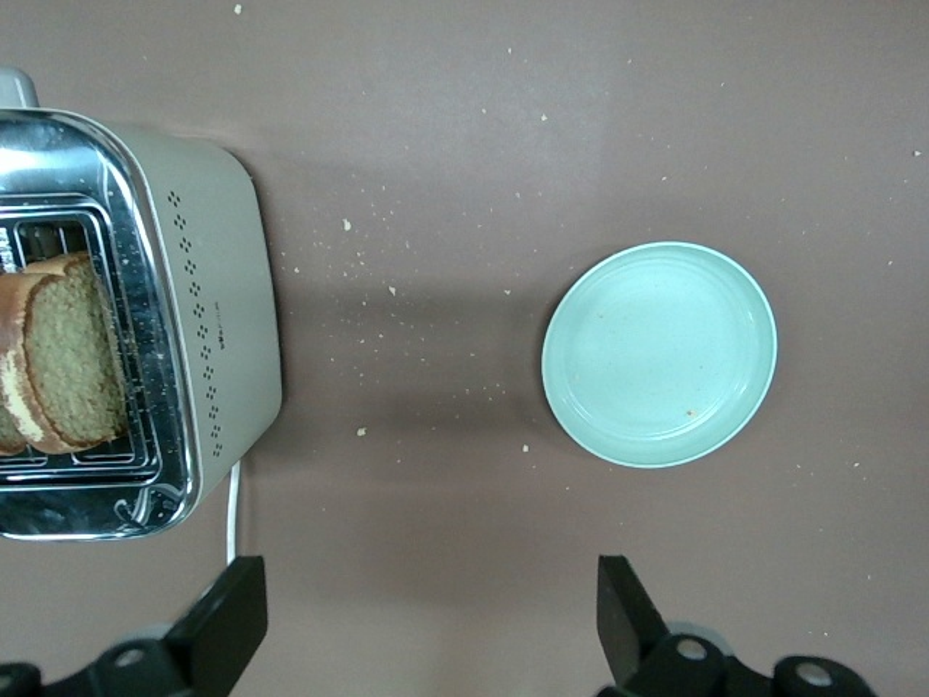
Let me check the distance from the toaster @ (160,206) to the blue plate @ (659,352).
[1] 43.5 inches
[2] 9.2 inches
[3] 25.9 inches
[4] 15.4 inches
4

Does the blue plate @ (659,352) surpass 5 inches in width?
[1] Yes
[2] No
1

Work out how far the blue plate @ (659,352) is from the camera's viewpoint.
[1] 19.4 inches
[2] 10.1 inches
1

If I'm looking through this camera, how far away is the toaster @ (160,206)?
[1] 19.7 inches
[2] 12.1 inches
2

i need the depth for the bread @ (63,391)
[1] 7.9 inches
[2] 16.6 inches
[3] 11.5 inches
3

